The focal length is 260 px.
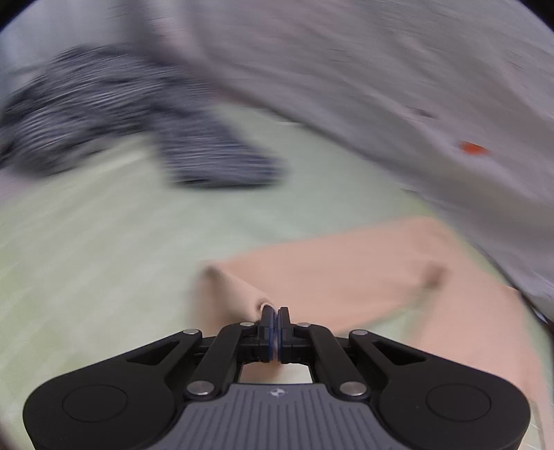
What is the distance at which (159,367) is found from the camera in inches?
2.60

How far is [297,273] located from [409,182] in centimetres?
39.8

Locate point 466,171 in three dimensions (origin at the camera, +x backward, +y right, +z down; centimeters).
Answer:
(-40.6, 38.8, -16.5)

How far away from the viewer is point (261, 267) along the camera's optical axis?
244mm

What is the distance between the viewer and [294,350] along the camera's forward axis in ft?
0.322

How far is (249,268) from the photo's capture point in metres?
0.237

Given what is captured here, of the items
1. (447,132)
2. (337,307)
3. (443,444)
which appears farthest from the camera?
(447,132)

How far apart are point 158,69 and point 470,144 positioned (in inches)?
24.59

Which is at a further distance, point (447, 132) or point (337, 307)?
point (447, 132)

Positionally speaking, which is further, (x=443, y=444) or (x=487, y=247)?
(x=487, y=247)

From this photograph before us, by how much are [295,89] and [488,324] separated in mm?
574

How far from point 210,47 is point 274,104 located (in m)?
0.200

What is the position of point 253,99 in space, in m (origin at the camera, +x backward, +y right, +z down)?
(-0.489, -0.050, -0.328)

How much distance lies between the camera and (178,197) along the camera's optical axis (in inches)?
10.60

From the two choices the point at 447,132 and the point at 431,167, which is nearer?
the point at 447,132

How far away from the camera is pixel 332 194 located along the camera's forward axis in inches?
14.67

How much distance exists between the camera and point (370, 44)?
35.3 cm

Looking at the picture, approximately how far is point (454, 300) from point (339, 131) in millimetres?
391

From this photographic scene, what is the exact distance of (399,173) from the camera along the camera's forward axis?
492mm

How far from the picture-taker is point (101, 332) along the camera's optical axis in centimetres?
15.7

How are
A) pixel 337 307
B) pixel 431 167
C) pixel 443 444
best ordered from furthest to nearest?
pixel 431 167 → pixel 337 307 → pixel 443 444

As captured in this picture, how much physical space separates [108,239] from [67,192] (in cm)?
10.0

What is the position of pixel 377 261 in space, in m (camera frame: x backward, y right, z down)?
(-0.307, 0.126, 0.013)
